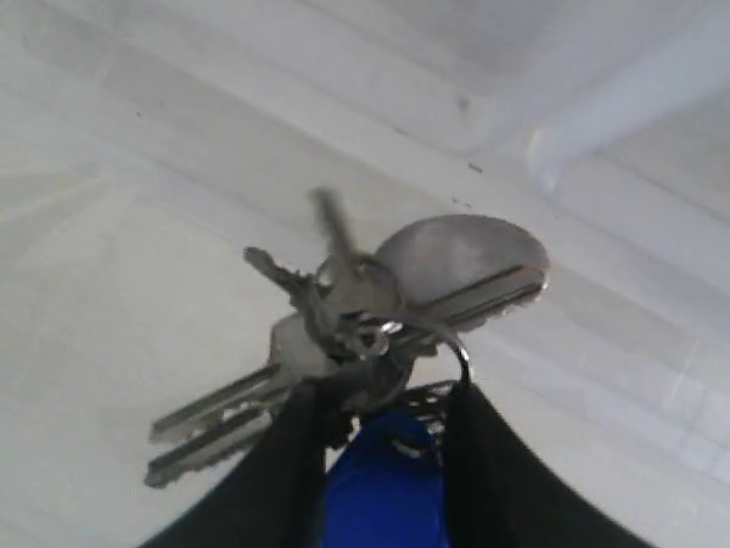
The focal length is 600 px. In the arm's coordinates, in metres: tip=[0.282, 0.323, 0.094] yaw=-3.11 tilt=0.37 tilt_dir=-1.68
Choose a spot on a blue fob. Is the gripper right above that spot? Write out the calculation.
Blue fob: at (383, 513)
Going straight down, the gripper lands at: (385, 424)
Offset right in the image ≈ 0.000 m
Offset up in the image ≈ -0.012 m
Image right, in the arm's axes = (cos(yaw), sin(yaw)) = (cos(-3.11), sin(-3.11)) = (-1.000, -0.032)
Image up, in the arm's axes = (-sin(yaw), cos(yaw)) = (0.032, -1.000)
Move = offset right × image right + offset up × image up = 0.000 × (-1.000, -0.032) + (-0.012) × (0.032, -1.000) = (0.000, 0.012) m
Goal = tip + move = (0.282, 0.323) + (0.000, 0.012) = (0.282, 0.335) m
Distance to move = √(0.000² + 0.012²) = 0.012 m
Lined up (within 0.02 m)? 0.012 < 0.02, so yes
